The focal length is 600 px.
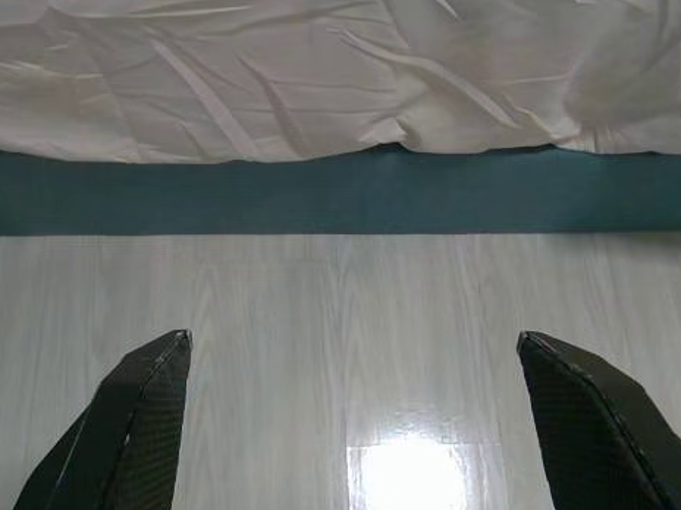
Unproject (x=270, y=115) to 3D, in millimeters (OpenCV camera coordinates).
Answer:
(-62, -126, 543)

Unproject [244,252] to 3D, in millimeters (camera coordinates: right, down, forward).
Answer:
(-127, -2, 792)

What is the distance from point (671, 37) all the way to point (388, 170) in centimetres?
27.5

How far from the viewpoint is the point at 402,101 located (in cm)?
54.2

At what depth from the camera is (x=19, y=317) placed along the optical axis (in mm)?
737

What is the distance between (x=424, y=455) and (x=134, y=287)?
0.417 meters

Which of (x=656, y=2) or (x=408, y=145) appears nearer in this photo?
(x=656, y=2)

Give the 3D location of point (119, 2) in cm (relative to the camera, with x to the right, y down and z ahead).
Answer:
(-16.3, -18.7, 44.2)

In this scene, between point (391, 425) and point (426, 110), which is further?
point (391, 425)

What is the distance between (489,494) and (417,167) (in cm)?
38.1

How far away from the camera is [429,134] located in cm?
58.5

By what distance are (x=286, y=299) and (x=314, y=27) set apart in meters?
0.385

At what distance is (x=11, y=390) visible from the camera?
0.702 metres

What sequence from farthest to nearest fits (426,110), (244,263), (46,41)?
(244,263) > (426,110) > (46,41)

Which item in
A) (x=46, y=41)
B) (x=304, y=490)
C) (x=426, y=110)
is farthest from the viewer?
(x=304, y=490)

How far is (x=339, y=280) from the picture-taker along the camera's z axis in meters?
0.787

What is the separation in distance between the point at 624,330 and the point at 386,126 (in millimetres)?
453

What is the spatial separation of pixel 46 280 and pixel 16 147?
251mm

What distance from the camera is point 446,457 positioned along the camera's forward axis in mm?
704

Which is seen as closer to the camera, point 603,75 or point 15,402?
point 603,75

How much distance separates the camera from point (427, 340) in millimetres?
764

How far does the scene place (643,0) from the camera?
1.536 feet

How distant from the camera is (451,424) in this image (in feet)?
2.368
